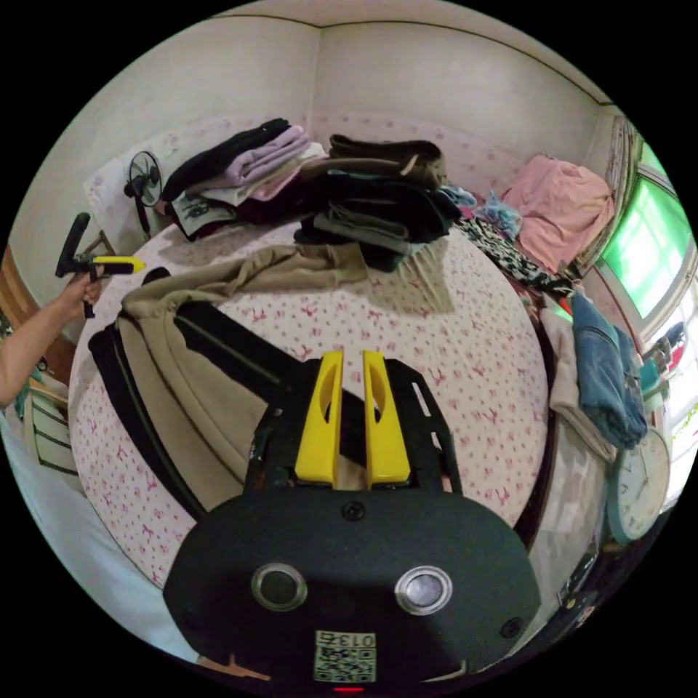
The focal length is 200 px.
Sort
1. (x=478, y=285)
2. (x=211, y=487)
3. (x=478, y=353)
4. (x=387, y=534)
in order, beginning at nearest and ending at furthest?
1. (x=387, y=534)
2. (x=211, y=487)
3. (x=478, y=353)
4. (x=478, y=285)

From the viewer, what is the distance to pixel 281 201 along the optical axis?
0.417m

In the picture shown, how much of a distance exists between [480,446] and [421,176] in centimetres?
39.4

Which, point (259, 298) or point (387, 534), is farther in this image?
point (259, 298)

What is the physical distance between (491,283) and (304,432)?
0.556m

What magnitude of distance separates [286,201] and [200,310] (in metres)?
0.369

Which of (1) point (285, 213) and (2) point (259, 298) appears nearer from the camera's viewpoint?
(2) point (259, 298)

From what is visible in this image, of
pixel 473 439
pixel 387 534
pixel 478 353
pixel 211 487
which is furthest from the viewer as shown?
pixel 478 353

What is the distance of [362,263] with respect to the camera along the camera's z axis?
1.162ft

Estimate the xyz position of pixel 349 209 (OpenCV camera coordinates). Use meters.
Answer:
(-0.003, -0.274, 0.329)

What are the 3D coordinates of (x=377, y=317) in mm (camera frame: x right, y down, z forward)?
(44, -59, 324)

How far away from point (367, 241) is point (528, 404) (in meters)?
0.422

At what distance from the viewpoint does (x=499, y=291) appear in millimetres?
413

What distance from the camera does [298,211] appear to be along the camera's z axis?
1.590ft

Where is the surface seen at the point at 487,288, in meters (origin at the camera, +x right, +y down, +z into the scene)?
(0.331, -0.158, 0.411)

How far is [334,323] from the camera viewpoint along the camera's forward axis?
31.0cm

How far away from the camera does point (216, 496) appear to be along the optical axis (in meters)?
0.152

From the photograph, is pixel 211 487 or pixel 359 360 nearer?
pixel 211 487

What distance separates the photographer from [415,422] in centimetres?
7.5

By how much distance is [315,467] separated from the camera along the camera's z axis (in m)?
0.060

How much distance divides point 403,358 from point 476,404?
0.132 m

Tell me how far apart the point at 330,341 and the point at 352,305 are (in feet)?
0.265

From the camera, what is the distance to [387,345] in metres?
0.299
